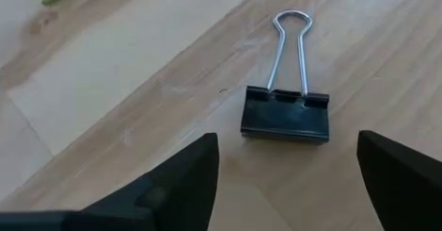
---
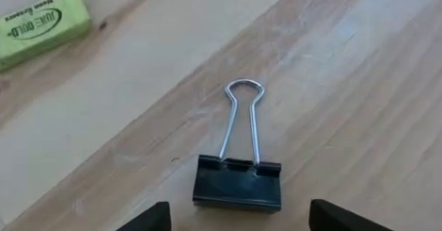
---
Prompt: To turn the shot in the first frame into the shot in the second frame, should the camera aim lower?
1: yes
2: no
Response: 2

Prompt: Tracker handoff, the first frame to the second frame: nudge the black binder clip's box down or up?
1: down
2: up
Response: 1

